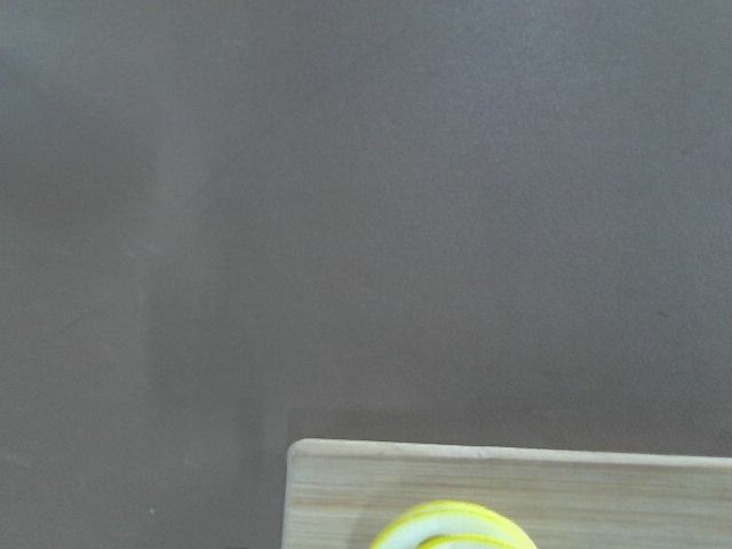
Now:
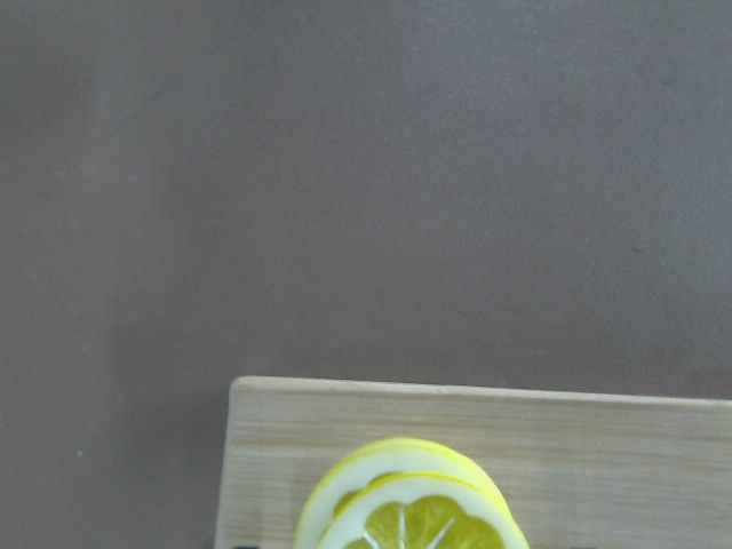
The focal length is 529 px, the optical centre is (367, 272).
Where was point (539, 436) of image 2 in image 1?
[575, 497]
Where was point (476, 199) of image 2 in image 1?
[507, 268]
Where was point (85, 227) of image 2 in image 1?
[152, 301]
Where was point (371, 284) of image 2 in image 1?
[412, 350]
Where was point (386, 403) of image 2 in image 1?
[430, 466]
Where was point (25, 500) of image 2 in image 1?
out of view
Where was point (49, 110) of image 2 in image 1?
[118, 196]
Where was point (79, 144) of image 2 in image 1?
[145, 226]
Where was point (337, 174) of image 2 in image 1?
[378, 248]
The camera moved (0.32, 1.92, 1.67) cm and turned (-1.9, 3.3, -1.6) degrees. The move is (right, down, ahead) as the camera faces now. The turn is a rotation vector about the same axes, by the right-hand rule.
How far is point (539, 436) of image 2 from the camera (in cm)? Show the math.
Match in image 1: (575, 497)
Lens distortion: small
Without the rotation = (575, 497) rotated by (1.9, -3.3, 1.6) degrees = (532, 477)
Disparity in y = 477 - 436 = 41 px
Pixels from centre = 477 - 272 = 205 px
Depth = (focal length * move down - pixels from centre * move ahead) / disparity = (529 * 1.92 - 205 * 1.67) / 41 = (1015.68 - 342.35) / 41 = 673.33 / 41 = 16.4 cm
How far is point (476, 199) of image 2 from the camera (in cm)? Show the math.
Match in image 1: (507, 268)
Lens distortion: small
Without the rotation = (507, 268) rotated by (1.9, -3.3, 1.6) degrees = (475, 254)
Disparity in y = 254 - 199 = 55 px
Pixels from centre = 254 - 272 = -18 px
Depth = (focal length * move down - pixels from centre * move ahead) / disparity = (529 * 1.92 - (-18) * 1.67) / 55 = (1015.68 - (-30.06)) / 55 = 1045.74 / 55 = 19.0 cm
